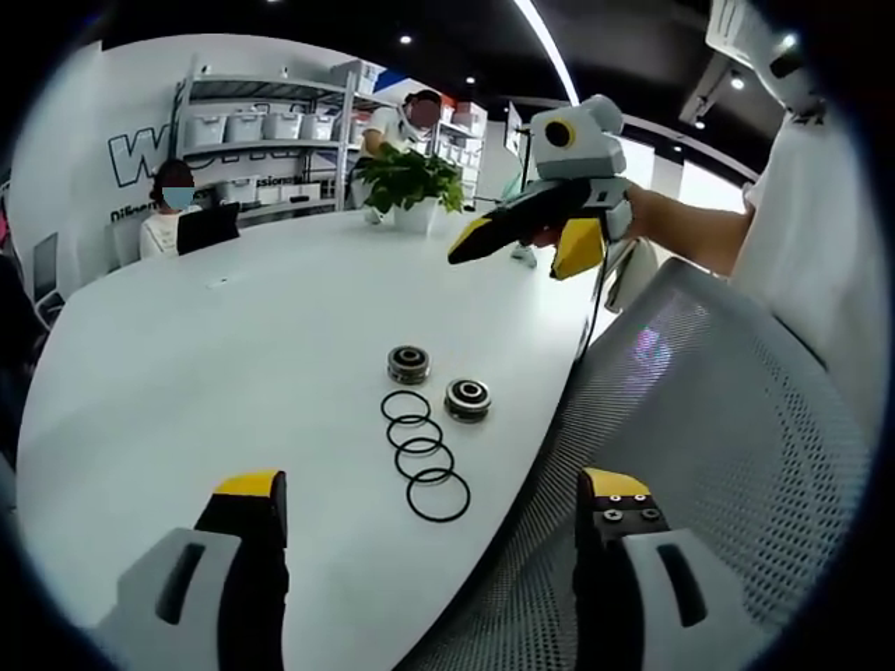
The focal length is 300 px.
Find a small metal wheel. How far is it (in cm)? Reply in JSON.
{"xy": [467, 397], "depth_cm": 25.1}
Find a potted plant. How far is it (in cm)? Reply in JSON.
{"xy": [411, 182], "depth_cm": 81.4}
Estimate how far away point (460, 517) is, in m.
0.171
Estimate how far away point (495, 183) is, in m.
5.167
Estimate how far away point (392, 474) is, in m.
0.194
